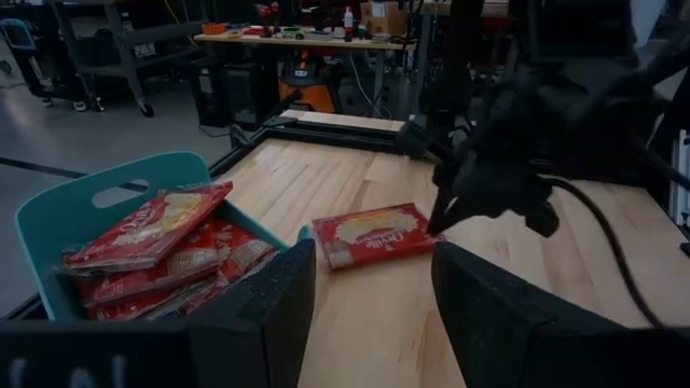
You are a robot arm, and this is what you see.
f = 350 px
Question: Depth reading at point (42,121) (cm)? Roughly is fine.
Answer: 311

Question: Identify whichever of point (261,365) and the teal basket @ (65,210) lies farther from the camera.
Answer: teal basket @ (65,210)

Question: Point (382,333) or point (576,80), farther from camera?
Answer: point (382,333)

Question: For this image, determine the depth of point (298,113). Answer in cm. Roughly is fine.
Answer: 84

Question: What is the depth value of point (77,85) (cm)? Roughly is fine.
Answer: 330

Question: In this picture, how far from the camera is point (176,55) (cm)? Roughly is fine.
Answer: 344

